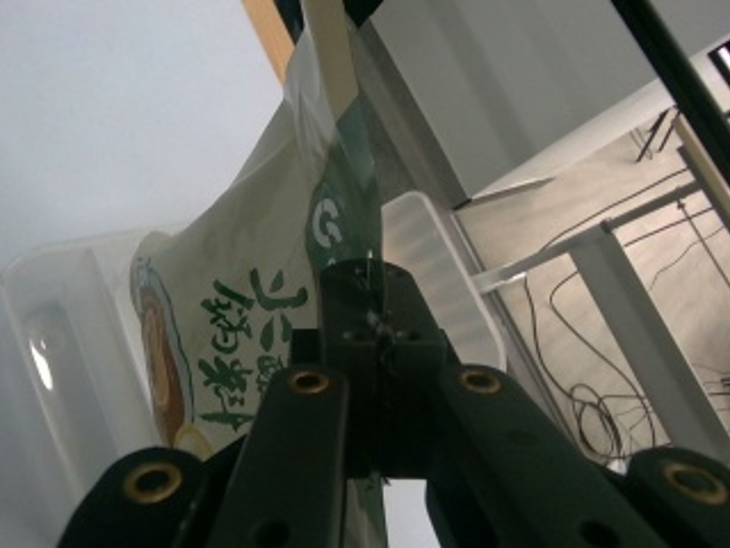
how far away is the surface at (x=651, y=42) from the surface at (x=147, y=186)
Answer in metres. roughly 0.851m
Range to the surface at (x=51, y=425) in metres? roughly 0.212m
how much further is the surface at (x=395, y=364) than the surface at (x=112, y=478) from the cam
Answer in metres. roughly 0.026m
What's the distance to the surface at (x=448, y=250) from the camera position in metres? roughly 0.310m
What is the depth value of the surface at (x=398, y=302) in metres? roughly 0.095m
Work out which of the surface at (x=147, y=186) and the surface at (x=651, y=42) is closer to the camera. the surface at (x=147, y=186)
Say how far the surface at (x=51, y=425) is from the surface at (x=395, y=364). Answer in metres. roughly 0.205m
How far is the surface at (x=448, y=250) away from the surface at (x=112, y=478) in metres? roughly 0.270m
